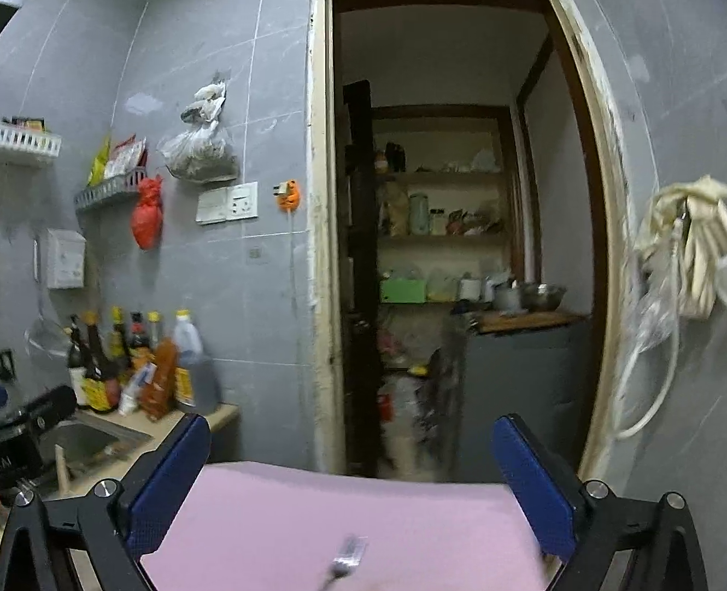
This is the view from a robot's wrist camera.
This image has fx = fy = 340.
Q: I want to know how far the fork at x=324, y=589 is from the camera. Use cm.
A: Looks like 26.2 cm.
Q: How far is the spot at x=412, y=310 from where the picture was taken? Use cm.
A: It's 203.2 cm away.
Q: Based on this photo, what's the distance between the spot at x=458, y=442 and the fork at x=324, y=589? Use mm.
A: Around 924 mm.
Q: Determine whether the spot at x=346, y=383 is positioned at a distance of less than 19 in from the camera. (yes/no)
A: no
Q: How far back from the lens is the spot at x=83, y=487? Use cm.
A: Roughly 34.6 cm from the viewpoint.
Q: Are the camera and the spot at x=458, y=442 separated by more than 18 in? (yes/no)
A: yes
